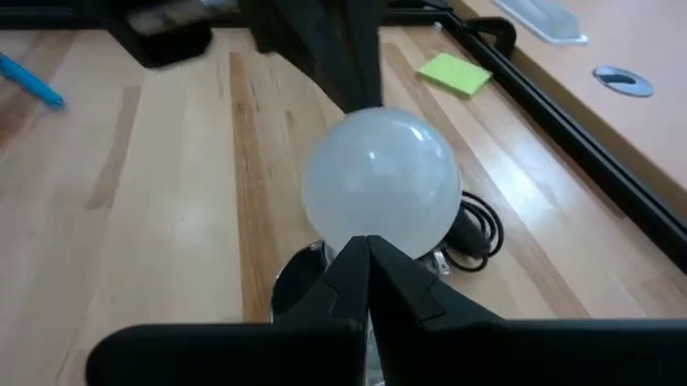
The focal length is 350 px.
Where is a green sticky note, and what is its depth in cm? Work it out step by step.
Location: (454, 73)
Edges: (429, 62), (482, 85)
Apparent span = √((482 − 429)² + (85 − 62)²) = 58 px
Real span ≈ 7.4 cm
Distance = focal length × real span / apparent span = 350 × 7.4 / 58 = 44.7 cm
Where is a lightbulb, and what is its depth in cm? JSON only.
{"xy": [380, 183], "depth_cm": 12.2}
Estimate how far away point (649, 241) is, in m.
0.29
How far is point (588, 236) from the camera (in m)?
0.29
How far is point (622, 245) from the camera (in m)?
0.29
